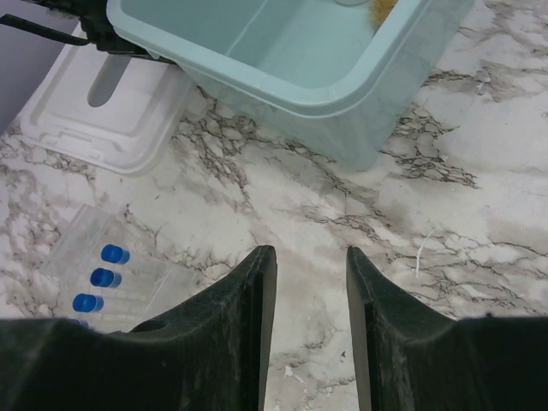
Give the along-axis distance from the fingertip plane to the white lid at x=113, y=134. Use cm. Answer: 24
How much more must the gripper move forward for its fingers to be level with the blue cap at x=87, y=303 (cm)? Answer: 3
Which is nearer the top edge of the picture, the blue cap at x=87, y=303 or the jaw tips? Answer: the jaw tips
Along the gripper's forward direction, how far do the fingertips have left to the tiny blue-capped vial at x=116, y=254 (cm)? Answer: 7
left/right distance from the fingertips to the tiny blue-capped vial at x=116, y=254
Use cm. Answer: left: 14
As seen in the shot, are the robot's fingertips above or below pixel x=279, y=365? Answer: above
